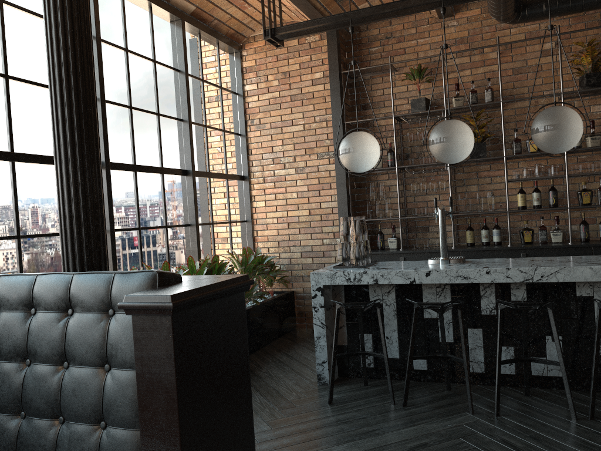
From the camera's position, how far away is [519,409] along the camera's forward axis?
3.38 meters

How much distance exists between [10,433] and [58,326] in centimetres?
40

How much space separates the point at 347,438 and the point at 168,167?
10.2 ft

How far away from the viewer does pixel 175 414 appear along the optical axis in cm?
146

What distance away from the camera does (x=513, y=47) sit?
18.5 feet

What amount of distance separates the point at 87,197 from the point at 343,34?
15.5 feet

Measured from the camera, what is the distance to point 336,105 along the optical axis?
19.7 feet

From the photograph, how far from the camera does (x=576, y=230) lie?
18.0 feet

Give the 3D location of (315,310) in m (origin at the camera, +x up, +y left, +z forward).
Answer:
(-0.67, -0.12, 4.12)

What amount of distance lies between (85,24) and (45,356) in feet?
4.88

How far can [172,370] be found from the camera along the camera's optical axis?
1.46 meters

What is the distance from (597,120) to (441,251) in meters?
2.69

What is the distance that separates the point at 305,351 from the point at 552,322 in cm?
251

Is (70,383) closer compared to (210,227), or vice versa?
(70,383)

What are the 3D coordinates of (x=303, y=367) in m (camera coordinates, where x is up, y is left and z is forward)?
(-1.27, -0.02, 4.65)

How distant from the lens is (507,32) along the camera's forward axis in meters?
5.66

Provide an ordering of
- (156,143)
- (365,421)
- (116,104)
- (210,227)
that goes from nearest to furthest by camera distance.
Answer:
(365,421)
(116,104)
(156,143)
(210,227)

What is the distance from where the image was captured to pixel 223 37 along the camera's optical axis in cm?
605

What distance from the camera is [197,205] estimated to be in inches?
211

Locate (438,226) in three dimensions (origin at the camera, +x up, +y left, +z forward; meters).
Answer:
(-0.02, -1.59, 6.02)

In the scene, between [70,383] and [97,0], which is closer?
[70,383]

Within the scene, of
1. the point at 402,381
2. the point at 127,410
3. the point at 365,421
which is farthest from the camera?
the point at 402,381

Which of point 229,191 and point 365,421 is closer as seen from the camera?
point 365,421
